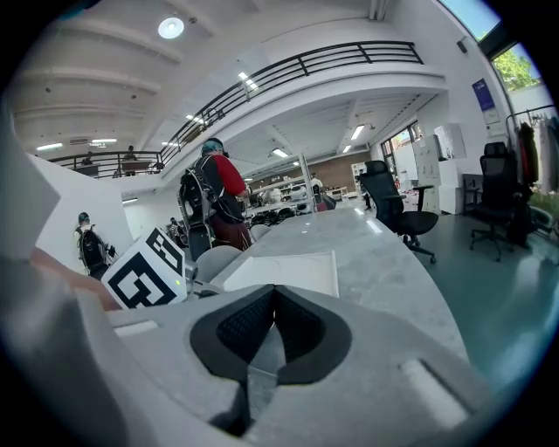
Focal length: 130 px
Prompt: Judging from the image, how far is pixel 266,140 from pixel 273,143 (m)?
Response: About 0.37 m

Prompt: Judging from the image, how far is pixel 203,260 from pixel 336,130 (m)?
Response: About 4.74 m

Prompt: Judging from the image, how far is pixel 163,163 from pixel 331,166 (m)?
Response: About 6.44 m

